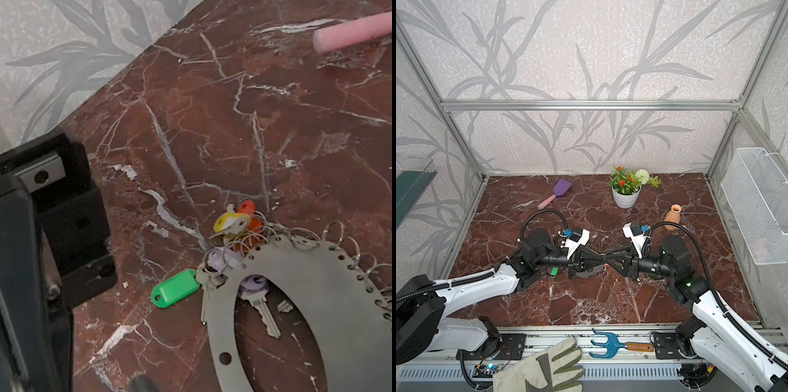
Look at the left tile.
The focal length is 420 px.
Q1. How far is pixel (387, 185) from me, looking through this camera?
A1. 16.6 inches

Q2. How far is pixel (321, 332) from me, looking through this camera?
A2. 13.8 inches

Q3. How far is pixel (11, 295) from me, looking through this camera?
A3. 4.7 inches

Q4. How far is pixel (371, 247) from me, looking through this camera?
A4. 15.4 inches

